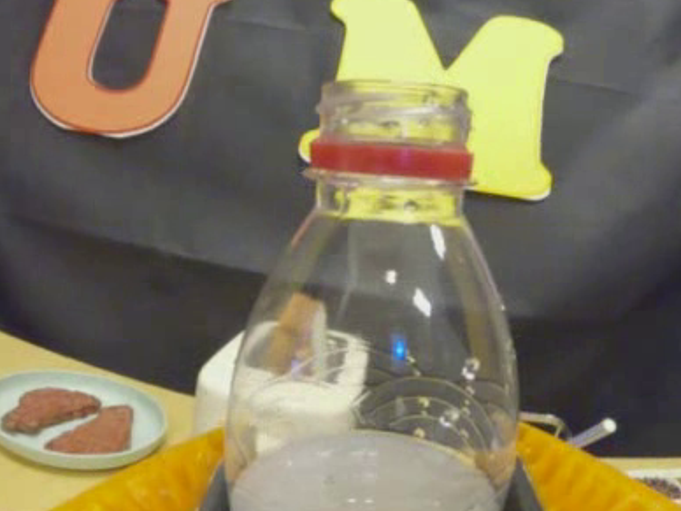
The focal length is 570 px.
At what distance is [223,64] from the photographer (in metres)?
0.762

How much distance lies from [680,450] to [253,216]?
0.765m

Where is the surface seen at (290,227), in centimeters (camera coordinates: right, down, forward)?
(-6.6, -4.1, 75.2)

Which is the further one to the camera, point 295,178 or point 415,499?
point 295,178

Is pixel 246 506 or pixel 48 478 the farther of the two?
pixel 48 478

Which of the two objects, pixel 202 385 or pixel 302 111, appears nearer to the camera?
pixel 202 385

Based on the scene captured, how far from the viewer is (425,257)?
0.101 m

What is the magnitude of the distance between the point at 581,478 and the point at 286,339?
0.241 feet

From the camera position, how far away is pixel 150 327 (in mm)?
778

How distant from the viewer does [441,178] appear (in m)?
0.099

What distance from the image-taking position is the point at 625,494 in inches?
3.91

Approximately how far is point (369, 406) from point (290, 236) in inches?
26.02

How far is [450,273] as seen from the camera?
0.335ft

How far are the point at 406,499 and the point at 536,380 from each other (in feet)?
2.324

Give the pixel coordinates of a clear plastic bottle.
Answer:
[371,395]

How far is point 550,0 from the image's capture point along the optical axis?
0.730 meters

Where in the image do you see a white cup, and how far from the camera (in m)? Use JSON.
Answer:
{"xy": [278, 394], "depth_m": 0.103}

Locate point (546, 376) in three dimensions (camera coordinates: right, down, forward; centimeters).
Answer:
(28.0, 19.6, 74.1)

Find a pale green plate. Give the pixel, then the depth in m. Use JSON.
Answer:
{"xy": [71, 420], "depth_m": 0.535}

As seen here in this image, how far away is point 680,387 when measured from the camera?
2.412 feet
